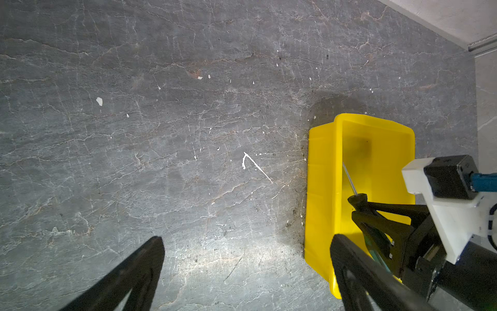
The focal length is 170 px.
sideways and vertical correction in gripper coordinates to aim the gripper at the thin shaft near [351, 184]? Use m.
It's 0.198 m right and 0.117 m down.

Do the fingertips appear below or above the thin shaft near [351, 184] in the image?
The fingertips appear below the thin shaft near [351, 184] in the image.

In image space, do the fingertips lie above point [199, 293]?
Yes.

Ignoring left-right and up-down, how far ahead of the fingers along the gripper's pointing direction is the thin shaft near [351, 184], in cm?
About 20.9 cm, forward only.

